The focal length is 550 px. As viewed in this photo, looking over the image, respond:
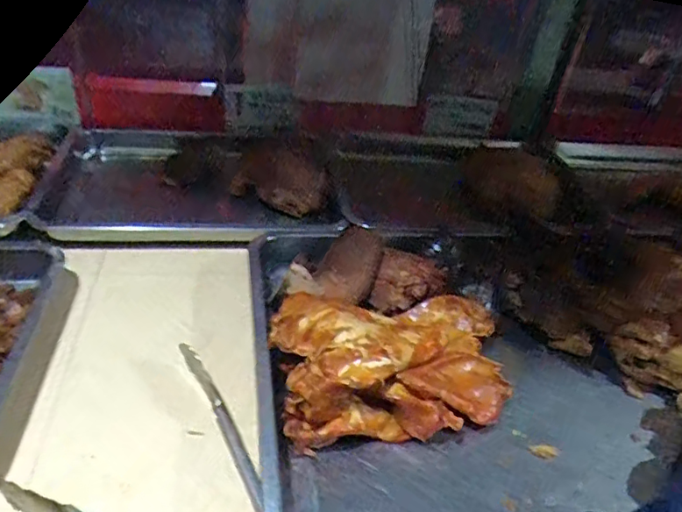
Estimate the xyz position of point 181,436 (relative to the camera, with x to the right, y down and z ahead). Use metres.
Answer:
(-0.134, 0.150, 0.459)

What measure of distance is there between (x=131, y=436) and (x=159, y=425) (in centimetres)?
2.3

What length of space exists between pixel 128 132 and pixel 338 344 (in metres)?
0.545

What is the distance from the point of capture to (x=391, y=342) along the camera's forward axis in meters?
0.472

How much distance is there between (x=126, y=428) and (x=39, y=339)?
11.8 cm

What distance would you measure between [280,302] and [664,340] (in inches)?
15.38

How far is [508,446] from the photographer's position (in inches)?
18.89

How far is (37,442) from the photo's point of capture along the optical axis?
44.4cm

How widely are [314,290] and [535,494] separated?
25.9 cm

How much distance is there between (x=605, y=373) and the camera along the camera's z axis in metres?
0.565

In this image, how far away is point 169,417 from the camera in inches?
18.67

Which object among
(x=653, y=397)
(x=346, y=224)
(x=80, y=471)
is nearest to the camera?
(x=80, y=471)

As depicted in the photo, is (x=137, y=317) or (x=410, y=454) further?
(x=137, y=317)

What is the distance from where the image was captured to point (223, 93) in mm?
840

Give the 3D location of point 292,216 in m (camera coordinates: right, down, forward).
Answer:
(-0.064, -0.053, 0.724)

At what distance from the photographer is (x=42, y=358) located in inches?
19.51

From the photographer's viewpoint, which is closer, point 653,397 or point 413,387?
point 413,387

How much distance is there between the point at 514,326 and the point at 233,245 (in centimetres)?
33.0

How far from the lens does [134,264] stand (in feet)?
2.030

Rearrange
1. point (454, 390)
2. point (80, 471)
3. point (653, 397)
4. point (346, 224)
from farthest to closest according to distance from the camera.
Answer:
1. point (346, 224)
2. point (653, 397)
3. point (454, 390)
4. point (80, 471)

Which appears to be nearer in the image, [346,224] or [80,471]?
[80,471]

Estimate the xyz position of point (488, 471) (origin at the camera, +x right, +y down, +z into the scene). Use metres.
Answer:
(0.123, 0.179, 0.457)

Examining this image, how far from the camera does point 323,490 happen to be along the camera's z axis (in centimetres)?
41.8
